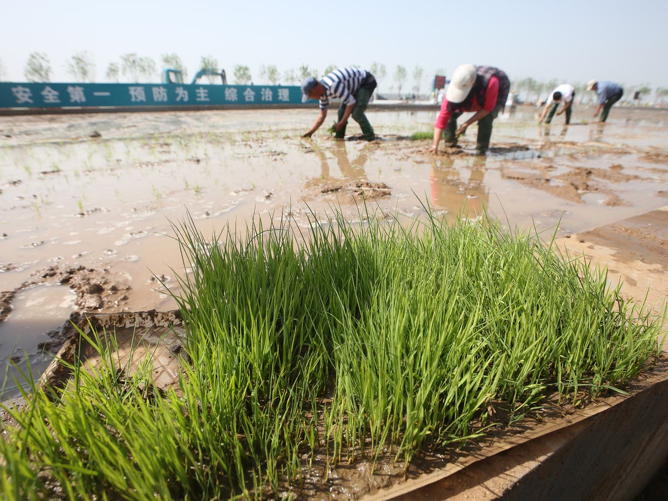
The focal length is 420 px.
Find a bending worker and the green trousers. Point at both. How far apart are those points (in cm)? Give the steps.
Bending worker: pixel (471, 99), depth ≈ 420.2 cm
Green trousers: pixel (481, 129), depth ≈ 438.4 cm
Difference across the image ≈ 29.7 cm
Depth difference = 438.4 - 420.2 = 18.2 cm
Straight-line distance = √(difference across the image² + depth difference²) = √(29.7² + 18.2²) = 34.8 cm
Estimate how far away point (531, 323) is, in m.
1.437
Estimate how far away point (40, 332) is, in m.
1.782
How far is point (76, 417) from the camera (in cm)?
126.0
